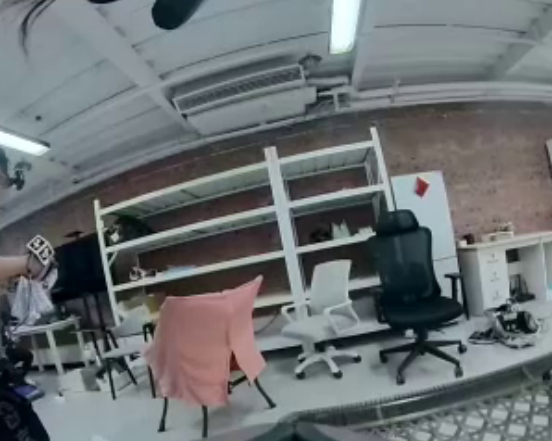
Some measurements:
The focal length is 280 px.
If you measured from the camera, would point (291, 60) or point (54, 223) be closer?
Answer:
point (291, 60)
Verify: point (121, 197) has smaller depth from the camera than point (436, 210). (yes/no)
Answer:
no
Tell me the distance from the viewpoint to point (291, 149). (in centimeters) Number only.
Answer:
274
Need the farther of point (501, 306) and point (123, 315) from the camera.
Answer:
point (123, 315)
